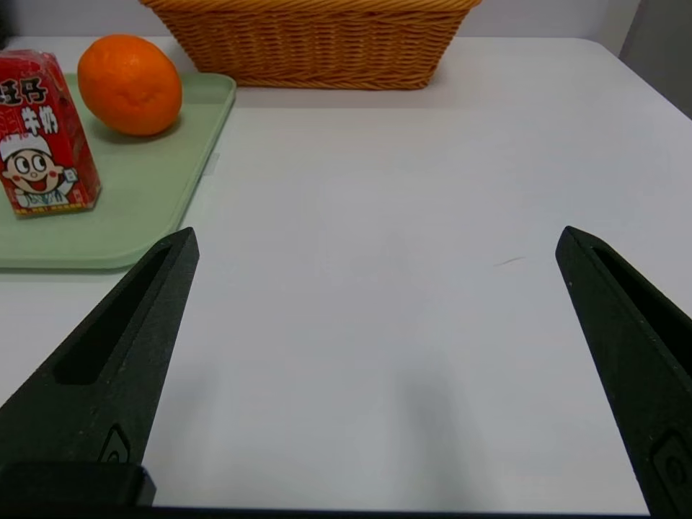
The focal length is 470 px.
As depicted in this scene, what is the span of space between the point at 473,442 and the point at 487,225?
146 millimetres

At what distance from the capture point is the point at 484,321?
235 mm

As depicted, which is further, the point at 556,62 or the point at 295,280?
the point at 556,62

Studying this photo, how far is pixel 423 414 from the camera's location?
0.645 feet

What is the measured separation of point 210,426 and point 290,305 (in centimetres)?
7.3

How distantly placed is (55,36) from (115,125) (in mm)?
334

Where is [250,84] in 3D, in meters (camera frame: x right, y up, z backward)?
(-0.093, 0.169, -0.450)

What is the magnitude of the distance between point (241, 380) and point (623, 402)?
0.16 m

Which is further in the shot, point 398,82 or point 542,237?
point 398,82

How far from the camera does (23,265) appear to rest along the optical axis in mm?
257

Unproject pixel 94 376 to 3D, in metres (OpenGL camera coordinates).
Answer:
(-0.044, -0.020, -0.080)

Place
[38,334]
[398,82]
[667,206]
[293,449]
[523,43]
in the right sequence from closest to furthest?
[293,449], [38,334], [667,206], [398,82], [523,43]

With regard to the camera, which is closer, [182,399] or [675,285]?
[182,399]

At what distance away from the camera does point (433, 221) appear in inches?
11.66

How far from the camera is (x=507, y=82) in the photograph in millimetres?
463

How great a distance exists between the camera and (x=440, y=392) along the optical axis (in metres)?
0.20

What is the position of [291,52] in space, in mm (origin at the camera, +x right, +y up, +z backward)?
(-49, 185, -418)

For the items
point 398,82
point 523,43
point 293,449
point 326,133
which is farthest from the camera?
point 523,43

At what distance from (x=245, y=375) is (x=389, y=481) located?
7.7cm

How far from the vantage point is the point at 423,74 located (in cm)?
43.5

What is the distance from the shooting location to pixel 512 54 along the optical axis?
1.711 feet

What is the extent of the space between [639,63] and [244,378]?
2.168 feet

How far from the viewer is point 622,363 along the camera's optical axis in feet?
0.29
